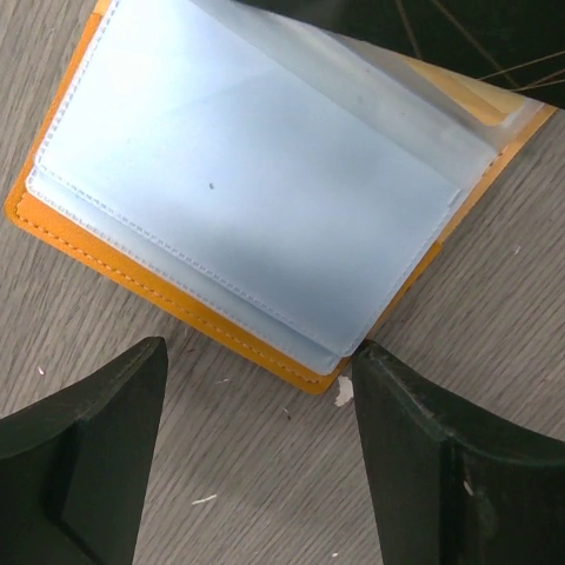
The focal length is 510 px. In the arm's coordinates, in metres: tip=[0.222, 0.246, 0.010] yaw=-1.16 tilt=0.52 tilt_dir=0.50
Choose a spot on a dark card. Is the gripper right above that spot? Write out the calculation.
Dark card: pixel (553, 50)
Where the gripper would land: (255, 350)
Offset right in the image ≈ 0.063 m
Offset up in the image ≈ 0.079 m
Image right, in the arm's axes = (cos(yaw), sin(yaw)) = (cos(-1.16), sin(-1.16)) = (0.399, -0.917)
Image up, in the arm's axes = (-sin(yaw), cos(yaw)) = (0.917, 0.399)
Move = offset right × image right + offset up × image up = 0.063 × (0.399, -0.917) + 0.079 × (0.917, 0.399) = (0.098, -0.026) m
New position = tip + move = (0.222, 0.246) + (0.098, -0.026) = (0.320, 0.220) m
Distance to move = √(0.098² + (-0.026)²) = 0.101 m
Lined up (within 0.02 m)? 0.101 ≥ 0.02, so no
